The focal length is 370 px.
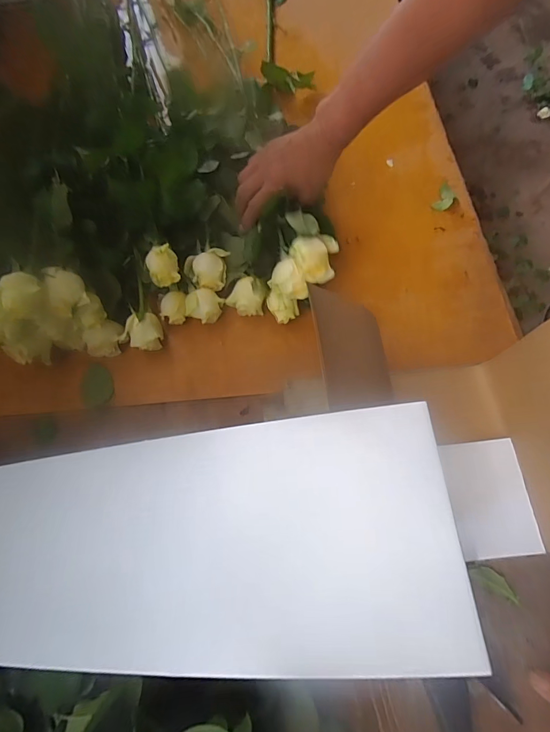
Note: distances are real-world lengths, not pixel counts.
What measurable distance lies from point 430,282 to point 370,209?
0.15 metres

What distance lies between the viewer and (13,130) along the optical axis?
0.46 metres

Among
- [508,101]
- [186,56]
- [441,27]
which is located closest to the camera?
[441,27]

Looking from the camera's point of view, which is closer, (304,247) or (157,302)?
(304,247)

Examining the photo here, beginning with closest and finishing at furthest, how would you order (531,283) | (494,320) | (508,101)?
(494,320)
(531,283)
(508,101)

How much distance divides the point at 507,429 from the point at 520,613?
193 millimetres

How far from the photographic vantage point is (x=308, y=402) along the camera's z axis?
44.2 centimetres

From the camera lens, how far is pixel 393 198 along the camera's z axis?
58.0 cm

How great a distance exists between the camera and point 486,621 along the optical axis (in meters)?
0.38

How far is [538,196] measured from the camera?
1467mm

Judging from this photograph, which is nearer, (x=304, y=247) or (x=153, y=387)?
(x=304, y=247)

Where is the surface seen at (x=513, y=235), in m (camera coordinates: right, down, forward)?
(0.955, -0.521, 1.463)

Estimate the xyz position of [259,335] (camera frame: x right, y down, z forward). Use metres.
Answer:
(-0.021, -0.041, 0.492)

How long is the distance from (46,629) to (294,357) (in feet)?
1.15

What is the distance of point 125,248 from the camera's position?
46.8 cm

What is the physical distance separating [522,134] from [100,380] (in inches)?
79.60

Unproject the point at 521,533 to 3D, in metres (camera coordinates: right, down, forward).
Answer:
(0.260, 0.177, 0.386)

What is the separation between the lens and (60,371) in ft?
1.54

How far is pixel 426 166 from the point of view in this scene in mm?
598

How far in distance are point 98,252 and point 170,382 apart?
0.18 m

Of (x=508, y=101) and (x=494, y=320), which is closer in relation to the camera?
(x=494, y=320)

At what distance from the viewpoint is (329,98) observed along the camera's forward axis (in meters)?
0.41

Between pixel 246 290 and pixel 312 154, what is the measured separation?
181 mm
